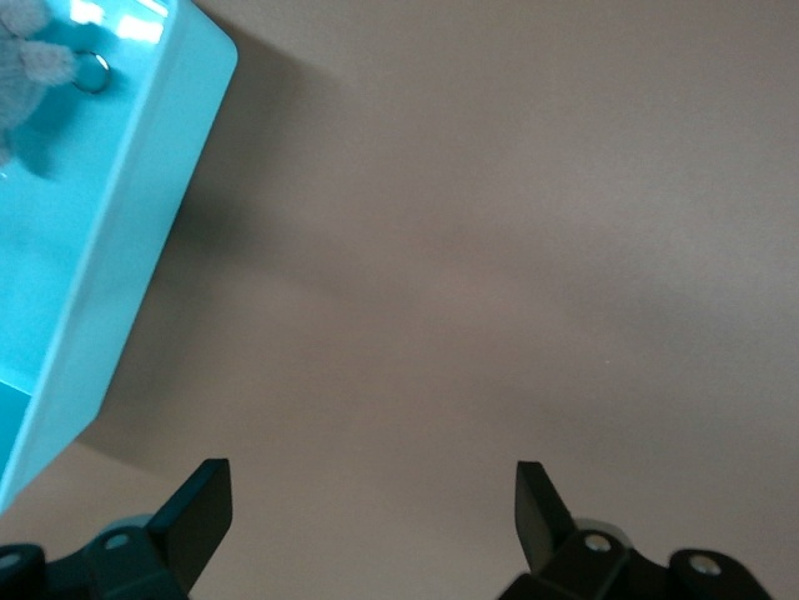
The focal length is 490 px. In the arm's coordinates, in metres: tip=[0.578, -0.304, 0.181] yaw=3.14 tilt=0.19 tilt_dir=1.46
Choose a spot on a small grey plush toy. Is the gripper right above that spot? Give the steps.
Small grey plush toy: pixel (34, 68)
Going straight down, the gripper lands at: (393, 323)
Gap right in the image ≈ -0.194 m
Gap up in the image ≈ 0.164 m
Image right, in the arm's axes = (cos(yaw), sin(yaw)) = (cos(3.14), sin(3.14)) = (-1.000, 0.002)
Image up, in the arm's axes = (-sin(yaw), cos(yaw)) = (-0.002, -1.000)
Move = gap right * image right + gap up * image up = -0.194 * (-1.000, 0.002) + 0.164 * (-0.002, -1.000) = (0.194, -0.164) m
New position = tip + move = (0.578, -0.304) + (0.194, -0.164) = (0.772, -0.468) m
Distance to move = sqrt(0.194^2 + (-0.164)^2) = 0.254 m
Lined up (within 0.02 m)? 0.254 >= 0.02, so no
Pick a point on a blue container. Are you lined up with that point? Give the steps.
Blue container: pixel (93, 188)
Going straight down, the gripper lands at: (393, 323)
Gap right in the image ≈ -0.197 m
Gap up in the image ≈ 0.098 m
Image right, in the arm's axes = (cos(yaw), sin(yaw)) = (cos(3.14), sin(3.14)) = (-1.000, 0.002)
Image up, in the arm's axes = (-sin(yaw), cos(yaw)) = (-0.002, -1.000)
Move = gap right * image right + gap up * image up = -0.197 * (-1.000, 0.002) + 0.098 * (-0.002, -1.000) = (0.197, -0.098) m
New position = tip + move = (0.578, -0.304) + (0.197, -0.098) = (0.775, -0.402) m
Distance to move = sqrt(0.197^2 + (-0.098)^2) = 0.220 m
Lined up (within 0.02 m)? 0.220 >= 0.02, so no
